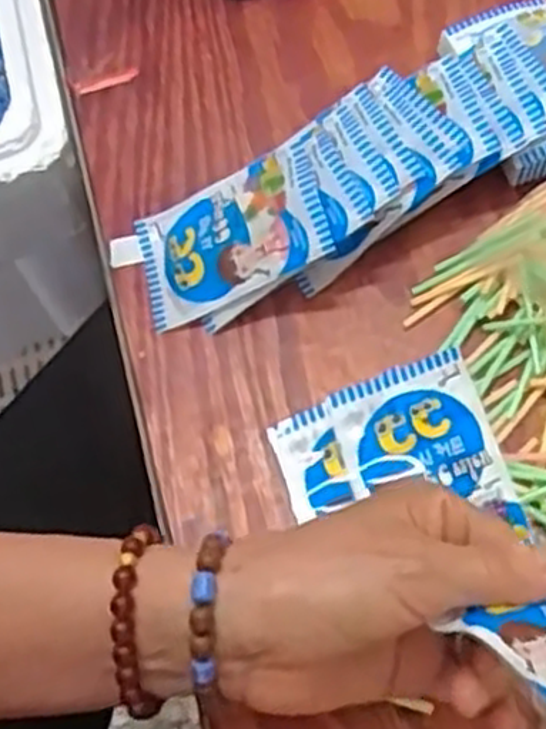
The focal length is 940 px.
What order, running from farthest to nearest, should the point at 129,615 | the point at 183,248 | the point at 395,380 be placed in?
the point at 183,248 → the point at 395,380 → the point at 129,615

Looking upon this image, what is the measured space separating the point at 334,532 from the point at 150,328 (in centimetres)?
18.3

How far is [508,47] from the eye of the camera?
19.46 inches

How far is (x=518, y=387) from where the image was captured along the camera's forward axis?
45.3 cm

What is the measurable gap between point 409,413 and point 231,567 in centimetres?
13.1

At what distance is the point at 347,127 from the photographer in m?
0.476

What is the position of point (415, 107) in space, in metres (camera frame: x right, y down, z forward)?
(0.075, -0.135, 0.481)

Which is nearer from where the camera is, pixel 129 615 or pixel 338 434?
pixel 129 615

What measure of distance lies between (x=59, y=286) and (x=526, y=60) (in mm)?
336

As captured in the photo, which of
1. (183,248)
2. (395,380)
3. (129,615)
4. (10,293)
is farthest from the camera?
(10,293)

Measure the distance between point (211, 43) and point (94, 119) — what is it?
0.284 feet

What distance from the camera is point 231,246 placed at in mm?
474

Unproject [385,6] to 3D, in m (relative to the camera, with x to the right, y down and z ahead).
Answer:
(0.070, -0.225, 0.563)

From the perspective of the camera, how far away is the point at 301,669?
337mm

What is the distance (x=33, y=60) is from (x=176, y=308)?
0.184 meters

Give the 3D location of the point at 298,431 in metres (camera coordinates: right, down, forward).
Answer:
(0.012, 0.030, 0.443)

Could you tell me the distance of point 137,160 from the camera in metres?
0.531

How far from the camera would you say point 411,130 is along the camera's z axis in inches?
18.73

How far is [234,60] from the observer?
555 mm

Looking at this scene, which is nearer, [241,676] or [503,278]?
[241,676]

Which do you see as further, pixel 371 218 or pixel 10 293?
pixel 10 293

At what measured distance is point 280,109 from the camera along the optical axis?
0.548m

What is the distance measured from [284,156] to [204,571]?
0.226 m
